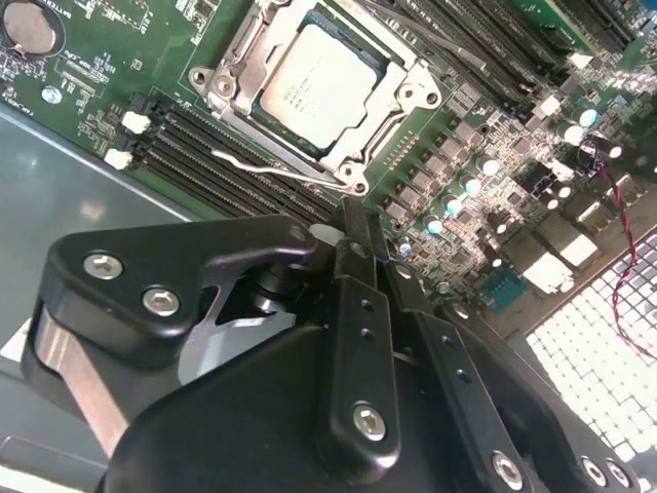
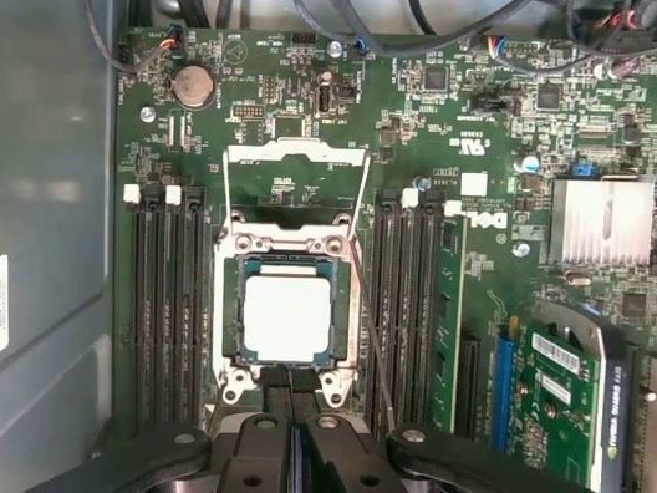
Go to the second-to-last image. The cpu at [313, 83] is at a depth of 18.4 cm.
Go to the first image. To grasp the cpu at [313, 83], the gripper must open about 4.4 cm.
